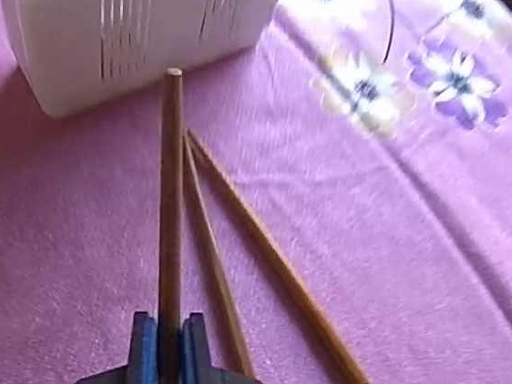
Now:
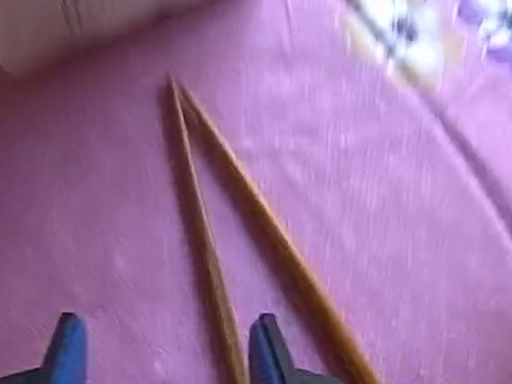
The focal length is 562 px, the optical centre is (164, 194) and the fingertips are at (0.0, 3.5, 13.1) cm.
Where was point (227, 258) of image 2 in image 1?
[229, 265]
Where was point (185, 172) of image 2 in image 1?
[194, 197]
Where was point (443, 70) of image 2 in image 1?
[398, 121]
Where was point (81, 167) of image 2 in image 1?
[110, 192]
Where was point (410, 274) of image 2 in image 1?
[376, 279]
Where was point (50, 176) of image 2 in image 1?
[84, 199]
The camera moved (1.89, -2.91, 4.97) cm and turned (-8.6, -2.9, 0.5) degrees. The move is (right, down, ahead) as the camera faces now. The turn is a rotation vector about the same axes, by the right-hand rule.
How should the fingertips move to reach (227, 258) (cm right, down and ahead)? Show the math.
Same point in image 1: (229, 265)
Lens distortion: small
Corrected for the turn = (229, 265) rotated by (8.6, 2.9, -0.5) degrees = (258, 180)
Parallax in y = 180 − 258 = -78 px
Pixels from centre = 180 − 194 = -14 px
Depth = (focal length × move down − pixels from centre × move ahead) ÷ parallax = (562 × (-2.91) − (-14) × 4.97) ÷ (-78) = (-1635.42 − (-69.58)) ÷ (-78) = -1565.84 ÷ (-78) = 20.1 cm
Right of the camera = (x − centre x) × depth ÷ focal length = (227 − 164) × 20.1 ÷ 562 = 2.3 cm
Down from the camera = (y − centre y) × depth ÷ focal length = (258 − 194) × 20.1 ÷ 562 = 2.3 cm
From the fingertips = (right, down, depth) − fingertips = (2.3, 2.3, 20.1) − (0.0, 3.5, 13.1) = (2.3, -1.2, 7.0) cm
Between the fingers? no
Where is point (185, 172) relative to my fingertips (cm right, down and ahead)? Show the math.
Same point in image 1: (194, 197)
Lens distortion: small
Corrected for the turn = (194, 197) rotated by (8.6, 2.9, -0.5) degrees = (223, 112)
Parallax in y = 112 − 172 = -60 px
Pixels from centre = 112 − 194 = -82 px
Depth = (focal length × move down − pixels from centre × move ahead) ÷ parallax = (562 × (-2.91) − (-82) × 4.97) ÷ (-60) = (-1635.42 − (-407.54)) ÷ (-60) = -1227.88 ÷ (-60) = 20.5 cm
Right of the camera = (x − centre x) × depth ÷ focal length = (185 − 164) × 20.5 ÷ 562 = 0.8 cm
Down from the camera = (y − centre y) × depth ÷ focal length = (172 − 194) × 20.5 ÷ 562 = -0.8 cm
From the fingertips = (right, down, depth) − fingertips = (0.8, -0.8, 20.5) − (0.0, 3.5, 13.1) = (0.8, -4.3, 7.4) cm
Between the fingers? no
